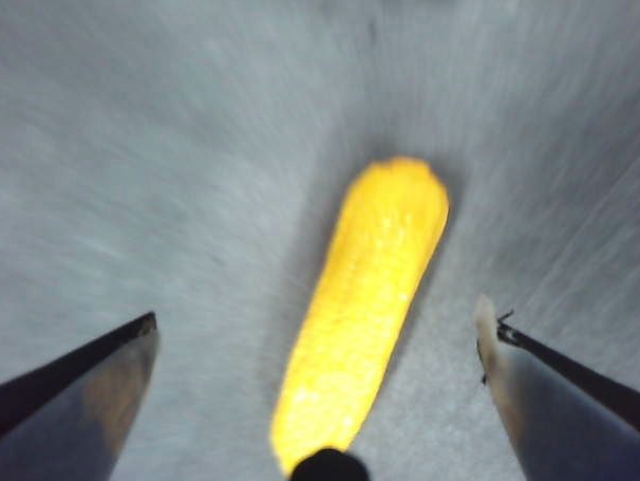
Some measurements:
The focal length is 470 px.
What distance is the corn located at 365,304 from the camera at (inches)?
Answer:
7.6 in
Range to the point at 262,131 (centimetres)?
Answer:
22.3 cm
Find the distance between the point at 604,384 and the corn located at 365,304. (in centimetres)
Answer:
10.5 cm
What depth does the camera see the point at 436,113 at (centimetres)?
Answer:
21.6 cm
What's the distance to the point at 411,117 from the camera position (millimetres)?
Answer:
217 mm
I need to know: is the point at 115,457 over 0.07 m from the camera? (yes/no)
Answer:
yes
